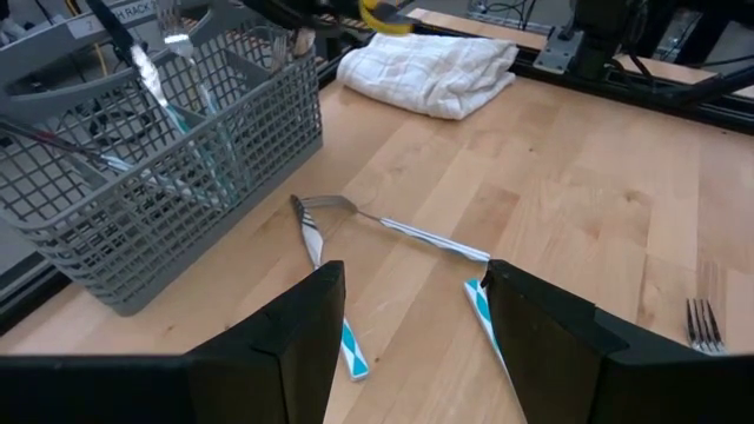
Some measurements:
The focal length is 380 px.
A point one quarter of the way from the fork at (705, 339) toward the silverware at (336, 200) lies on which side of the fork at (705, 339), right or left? left
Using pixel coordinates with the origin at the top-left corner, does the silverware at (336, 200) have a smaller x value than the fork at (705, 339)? yes
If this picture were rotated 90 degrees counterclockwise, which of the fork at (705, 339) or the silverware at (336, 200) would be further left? the silverware
